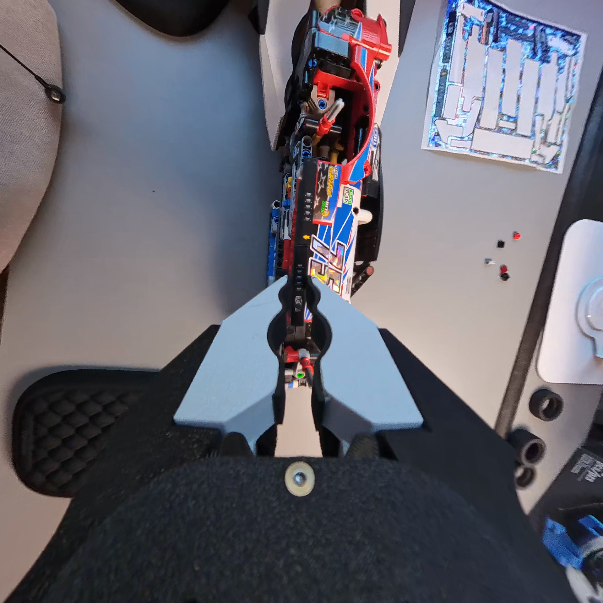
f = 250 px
(1) I want to know how far pixel [182, 57] is from the camera. Roughly is fine. Tell me briefly.
Solution: 23 cm from the camera.
(2) I want to know how far pixel [252, 88] is from the camera. Roughly is fine. Tell me briefly.
Solution: 25 cm from the camera.
(3) I want to know how far pixel [590, 248] is from the camera. Roughly is fine. Tell me briefly.
Solution: 34 cm from the camera.
(4) I want to know how far pixel [214, 250] is from the camera. Roughly is fine. Tell me briefly.
Solution: 26 cm from the camera.
(5) I want to know how far pixel [434, 108] is from the camera. Roughly is fine. Tell me briefly.
Solution: 28 cm from the camera.
(6) I want to know how far pixel [498, 88] is from the camera. Roughly is fine. Tell me briefly.
Solution: 29 cm from the camera.
